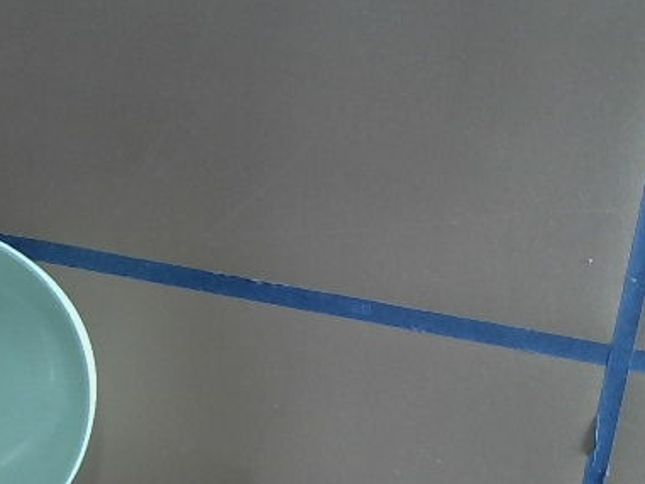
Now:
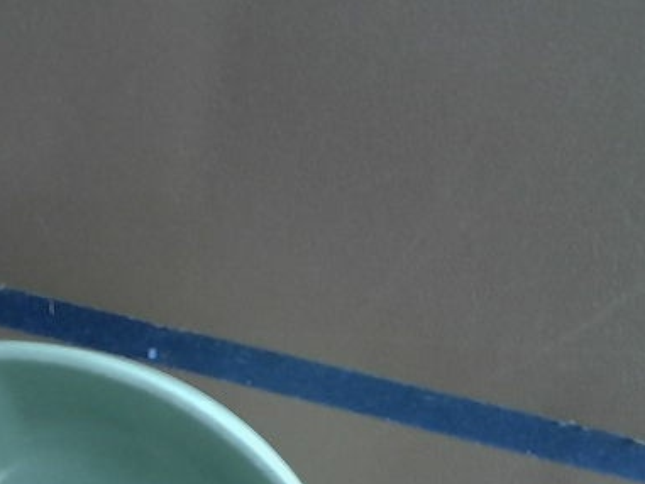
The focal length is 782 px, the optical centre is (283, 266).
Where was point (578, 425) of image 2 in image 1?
[222, 273]
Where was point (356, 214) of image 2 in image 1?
[104, 171]
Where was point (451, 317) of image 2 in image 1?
[155, 222]
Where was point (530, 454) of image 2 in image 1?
[200, 290]
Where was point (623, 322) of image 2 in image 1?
[241, 219]
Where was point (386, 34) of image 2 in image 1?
[114, 80]
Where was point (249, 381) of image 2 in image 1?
[55, 261]
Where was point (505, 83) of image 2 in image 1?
[175, 102]
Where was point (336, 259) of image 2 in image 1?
[95, 195]
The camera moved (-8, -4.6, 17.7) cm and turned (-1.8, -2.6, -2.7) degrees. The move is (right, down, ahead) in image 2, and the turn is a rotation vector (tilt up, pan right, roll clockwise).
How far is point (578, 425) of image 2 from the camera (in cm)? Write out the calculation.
Match in image 1: (222, 273)
Lens distortion: small
Without the rotation = (222, 273) rotated by (1.8, 2.6, 2.7) degrees = (258, 246)
Shift in x = 258 - 578 = -320 px
Pixels from centre = 258 - 283 = -25 px
Depth = (focal length × move right - pixels from centre × move ahead) / shift = (782 × (-8) - (-25) × 17.7) / (-320) = (-6256 - (-442.5)) / (-320) = -5813.5 / (-320) = 18.2 cm
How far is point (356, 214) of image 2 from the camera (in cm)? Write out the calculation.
Match in image 1: (104, 171)
Lens distortion: small
Without the rotation = (104, 171) rotated by (1.8, 2.6, 2.7) degrees = (145, 139)
Shift in x = 145 - 356 = -211 px
Pixels from centre = 145 - 283 = -138 px
Depth = (focal length × move right - pixels from centre × move ahead) / shift = (782 × (-8) - (-138) × 17.7) / (-211) = (-6256 - (-2442.6)) / (-211) = -3813.4 / (-211) = 18.1 cm
